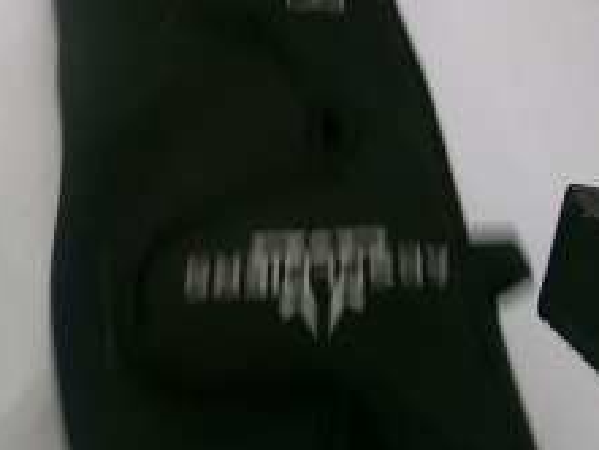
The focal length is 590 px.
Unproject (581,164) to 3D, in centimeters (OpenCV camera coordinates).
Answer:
(8.5, -1.9, 19.2)

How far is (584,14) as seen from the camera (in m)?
0.219

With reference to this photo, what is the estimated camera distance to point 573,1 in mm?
220

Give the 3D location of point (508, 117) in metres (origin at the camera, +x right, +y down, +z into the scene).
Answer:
(0.064, -0.033, 0.193)

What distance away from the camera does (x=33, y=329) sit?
13.6 cm

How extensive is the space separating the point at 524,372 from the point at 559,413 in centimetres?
1.2

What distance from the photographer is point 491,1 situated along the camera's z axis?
21.2 cm

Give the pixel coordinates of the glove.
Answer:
[264, 164]

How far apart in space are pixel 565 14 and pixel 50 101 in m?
0.175

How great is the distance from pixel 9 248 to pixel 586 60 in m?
0.192

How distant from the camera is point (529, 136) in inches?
7.56

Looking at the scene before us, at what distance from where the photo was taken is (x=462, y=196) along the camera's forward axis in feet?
0.583

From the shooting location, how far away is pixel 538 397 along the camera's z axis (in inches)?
6.28

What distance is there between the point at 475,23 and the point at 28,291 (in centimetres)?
16.5

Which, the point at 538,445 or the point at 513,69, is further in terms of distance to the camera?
the point at 513,69

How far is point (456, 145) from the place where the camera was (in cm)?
18.5
